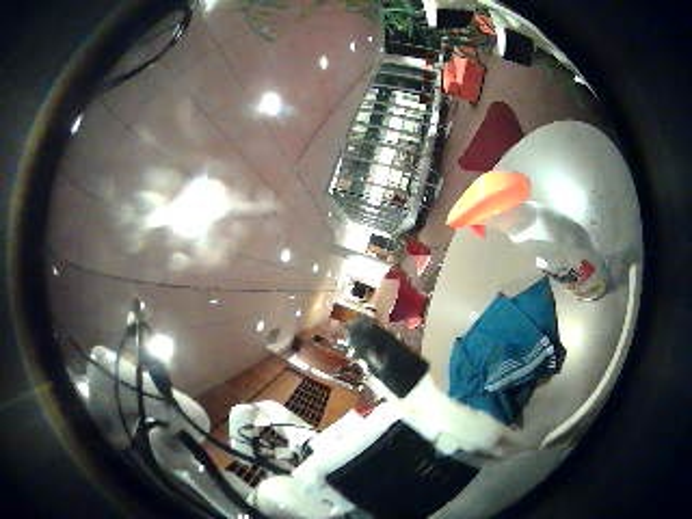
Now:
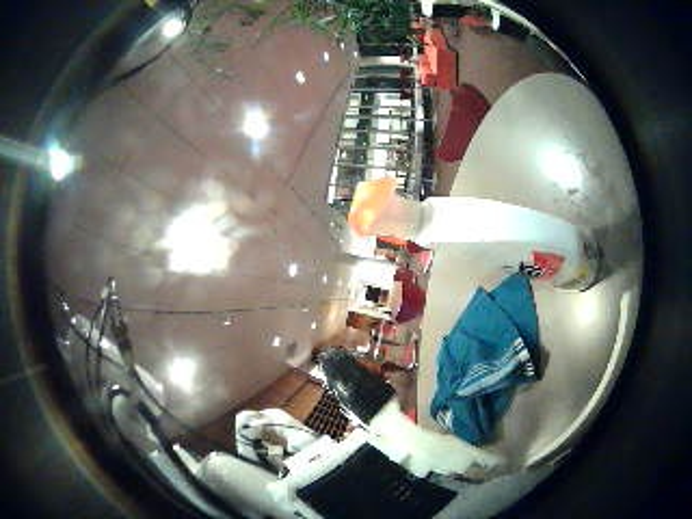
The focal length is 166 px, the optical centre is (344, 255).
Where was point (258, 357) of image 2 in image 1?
[240, 340]
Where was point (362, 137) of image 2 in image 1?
[372, 132]
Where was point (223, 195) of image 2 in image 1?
[230, 170]
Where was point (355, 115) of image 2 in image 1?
[369, 110]
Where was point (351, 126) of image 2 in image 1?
[363, 120]
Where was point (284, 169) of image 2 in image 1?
[293, 152]
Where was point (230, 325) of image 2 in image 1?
[216, 304]
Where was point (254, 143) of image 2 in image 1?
[268, 121]
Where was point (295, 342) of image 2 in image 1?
[278, 328]
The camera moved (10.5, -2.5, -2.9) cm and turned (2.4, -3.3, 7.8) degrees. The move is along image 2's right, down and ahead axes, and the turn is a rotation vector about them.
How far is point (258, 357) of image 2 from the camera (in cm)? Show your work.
Same point in image 1: (240, 340)
Lens distortion: too large to triangulate
Depth ≈ 293.0 cm
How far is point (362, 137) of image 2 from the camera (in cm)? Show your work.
Same point in image 1: (372, 132)
Lens distortion: too large to triangulate
Depth ≈ 509.7 cm
